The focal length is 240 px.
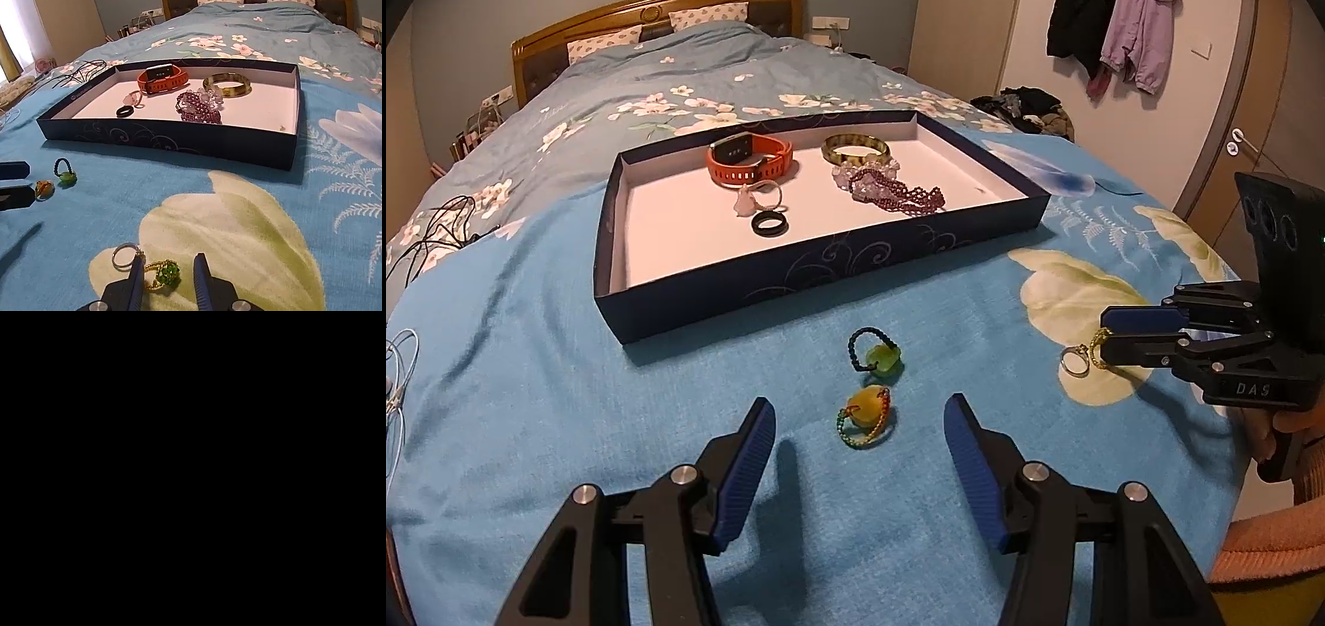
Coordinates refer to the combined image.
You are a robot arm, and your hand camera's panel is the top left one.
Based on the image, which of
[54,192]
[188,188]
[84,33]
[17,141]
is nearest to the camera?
[188,188]

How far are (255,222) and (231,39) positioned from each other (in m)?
0.858

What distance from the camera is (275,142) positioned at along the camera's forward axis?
0.532 ft

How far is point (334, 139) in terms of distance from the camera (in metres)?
0.200

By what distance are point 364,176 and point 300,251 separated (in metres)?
0.100

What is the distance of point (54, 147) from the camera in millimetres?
258

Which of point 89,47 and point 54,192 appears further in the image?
point 89,47

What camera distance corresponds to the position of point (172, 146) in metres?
0.206

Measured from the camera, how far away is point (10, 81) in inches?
76.45

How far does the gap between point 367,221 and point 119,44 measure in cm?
140.5

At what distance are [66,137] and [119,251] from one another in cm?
18.4

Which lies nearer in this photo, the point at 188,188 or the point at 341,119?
the point at 188,188

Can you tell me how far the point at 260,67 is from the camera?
305 mm

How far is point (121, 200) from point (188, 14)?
6.751ft

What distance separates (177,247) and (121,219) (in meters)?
0.048

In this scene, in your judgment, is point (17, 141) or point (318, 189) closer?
point (318, 189)

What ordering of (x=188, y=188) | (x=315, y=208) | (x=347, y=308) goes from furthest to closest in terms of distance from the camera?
(x=188, y=188) > (x=315, y=208) > (x=347, y=308)

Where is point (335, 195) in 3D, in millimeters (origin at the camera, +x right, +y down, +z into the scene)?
(105, 23, 148)

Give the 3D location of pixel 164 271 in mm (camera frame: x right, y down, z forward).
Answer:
(-14, 60, 113)

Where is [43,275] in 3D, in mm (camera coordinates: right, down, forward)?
(-99, 77, 123)

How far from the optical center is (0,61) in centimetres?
178.7

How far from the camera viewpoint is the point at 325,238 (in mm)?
122

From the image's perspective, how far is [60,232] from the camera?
152 mm
